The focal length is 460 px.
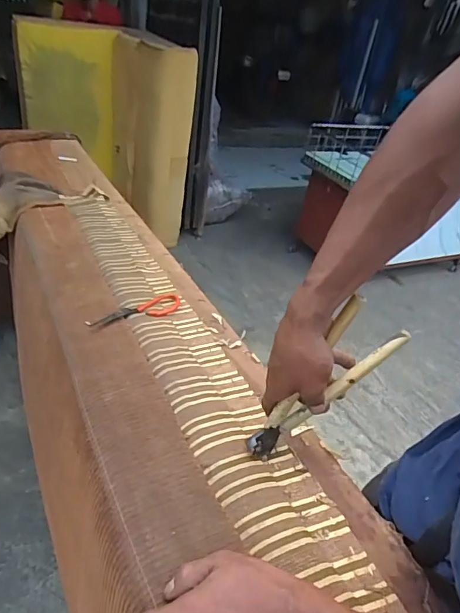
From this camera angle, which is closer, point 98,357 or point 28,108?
point 98,357

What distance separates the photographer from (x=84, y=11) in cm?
237.8

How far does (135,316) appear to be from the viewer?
736 millimetres

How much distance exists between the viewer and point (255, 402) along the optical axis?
24.15 inches

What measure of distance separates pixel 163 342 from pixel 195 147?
2025 mm

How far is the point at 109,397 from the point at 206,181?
2300mm

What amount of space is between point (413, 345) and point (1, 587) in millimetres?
1851

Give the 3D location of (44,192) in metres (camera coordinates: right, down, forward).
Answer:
(-0.453, -0.274, 1.119)

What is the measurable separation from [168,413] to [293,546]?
225 millimetres

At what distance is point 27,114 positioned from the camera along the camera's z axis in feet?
7.266

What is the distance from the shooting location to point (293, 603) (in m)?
0.350

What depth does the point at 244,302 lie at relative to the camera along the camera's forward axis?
2.278m

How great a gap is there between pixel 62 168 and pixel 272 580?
124.5cm

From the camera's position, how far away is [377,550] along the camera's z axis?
1.511ft

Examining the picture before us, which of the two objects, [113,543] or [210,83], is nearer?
[113,543]

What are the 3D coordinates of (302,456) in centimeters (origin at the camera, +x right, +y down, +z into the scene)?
(8.7, 18.3, 54.9)

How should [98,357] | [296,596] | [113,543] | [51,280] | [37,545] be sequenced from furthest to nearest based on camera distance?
[37,545]
[51,280]
[98,357]
[113,543]
[296,596]

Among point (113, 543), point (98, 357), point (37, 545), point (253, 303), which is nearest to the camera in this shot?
point (113, 543)

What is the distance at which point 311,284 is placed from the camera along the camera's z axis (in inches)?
16.78

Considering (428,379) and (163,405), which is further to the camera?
(428,379)

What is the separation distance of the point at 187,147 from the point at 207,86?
339 mm

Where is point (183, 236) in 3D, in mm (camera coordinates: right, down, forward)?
(-275, -397, 2679)

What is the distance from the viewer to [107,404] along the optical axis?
0.579 meters
